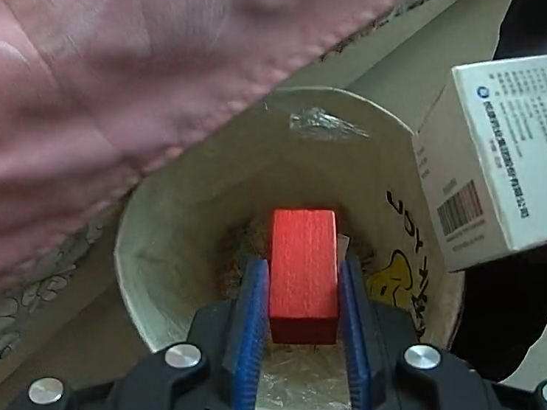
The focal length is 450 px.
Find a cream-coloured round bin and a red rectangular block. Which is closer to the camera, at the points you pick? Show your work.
Cream-coloured round bin: pixel (154, 260), depth ≈ 34.9 cm
Red rectangular block: pixel (302, 274), depth ≈ 12.6 cm
Depths: 12.6 < 34.9
Answer: red rectangular block
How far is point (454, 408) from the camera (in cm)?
6.5
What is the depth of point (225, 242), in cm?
54.8
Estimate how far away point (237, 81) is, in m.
0.217
